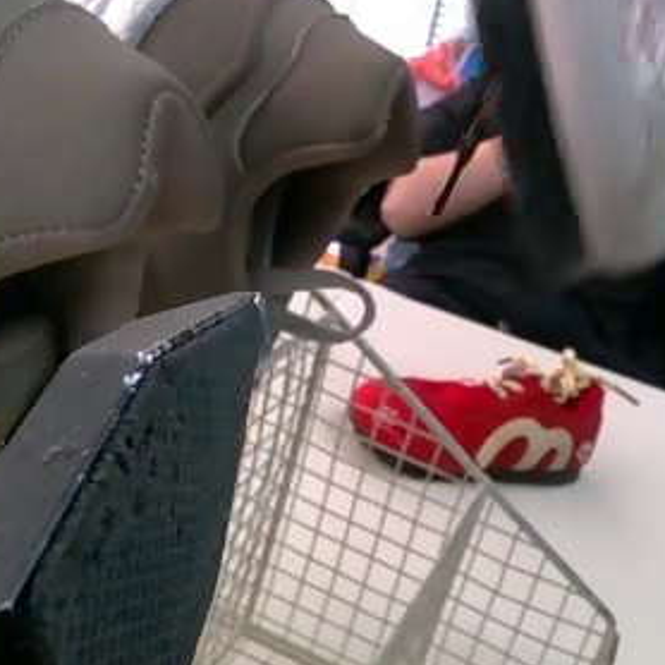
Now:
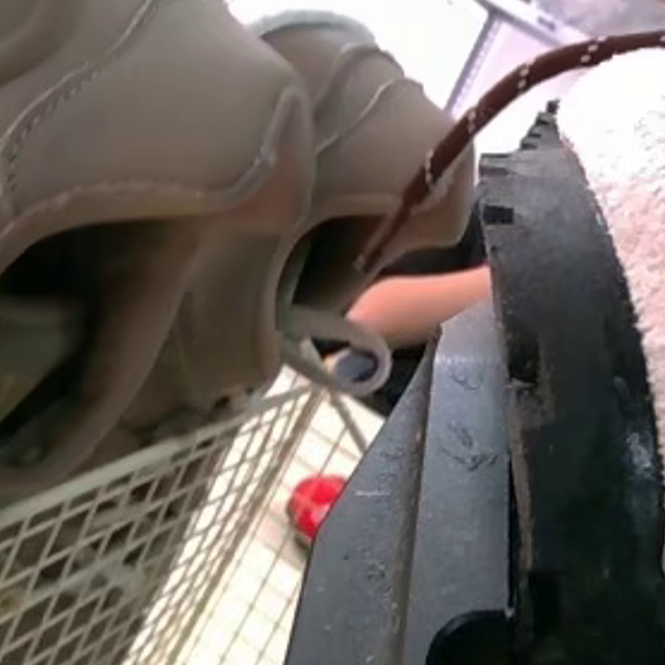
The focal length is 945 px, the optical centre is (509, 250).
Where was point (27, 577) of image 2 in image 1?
hidden
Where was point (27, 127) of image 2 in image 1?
out of view
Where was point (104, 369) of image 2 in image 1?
hidden
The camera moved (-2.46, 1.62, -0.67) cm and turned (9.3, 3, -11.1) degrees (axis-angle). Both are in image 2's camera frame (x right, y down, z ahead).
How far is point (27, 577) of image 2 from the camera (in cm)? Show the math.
In image 1: hidden, so can't triangulate
Estimated depth ≈ 22.5 cm
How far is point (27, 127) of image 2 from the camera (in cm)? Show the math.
In image 1: out of view, so can't triangulate
Estimated depth ≈ 14.4 cm
